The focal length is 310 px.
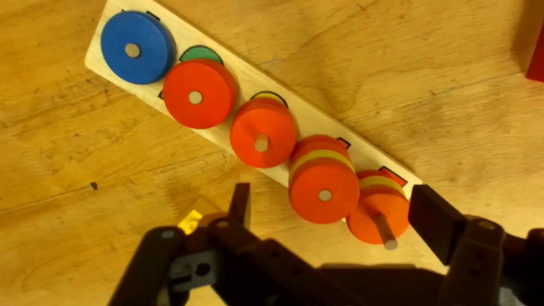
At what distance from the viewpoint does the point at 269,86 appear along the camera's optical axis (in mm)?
180

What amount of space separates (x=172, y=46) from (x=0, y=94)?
0.12 meters

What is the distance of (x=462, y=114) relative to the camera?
7.64 inches

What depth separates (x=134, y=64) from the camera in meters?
0.17

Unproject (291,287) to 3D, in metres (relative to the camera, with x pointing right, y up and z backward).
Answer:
(0.004, -0.034, -0.079)

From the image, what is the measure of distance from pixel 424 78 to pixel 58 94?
0.23 metres

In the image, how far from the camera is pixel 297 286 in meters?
0.08

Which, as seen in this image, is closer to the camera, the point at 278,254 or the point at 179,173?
the point at 278,254

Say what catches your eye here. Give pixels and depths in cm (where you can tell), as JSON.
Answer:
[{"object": "pale wooden board", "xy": [312, 121], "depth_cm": 18.8}, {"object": "orange ring", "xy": [310, 204]}, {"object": "blue ring", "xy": [148, 61]}]

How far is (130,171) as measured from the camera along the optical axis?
21.7 centimetres

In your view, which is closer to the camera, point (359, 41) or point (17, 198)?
point (359, 41)

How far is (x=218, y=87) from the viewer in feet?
0.53

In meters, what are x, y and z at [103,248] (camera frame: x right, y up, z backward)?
(-0.134, -0.074, -0.245)

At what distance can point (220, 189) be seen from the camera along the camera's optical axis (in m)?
0.22

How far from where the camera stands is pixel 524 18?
0.17m

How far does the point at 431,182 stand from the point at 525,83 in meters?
0.08

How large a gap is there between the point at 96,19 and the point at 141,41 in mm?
41
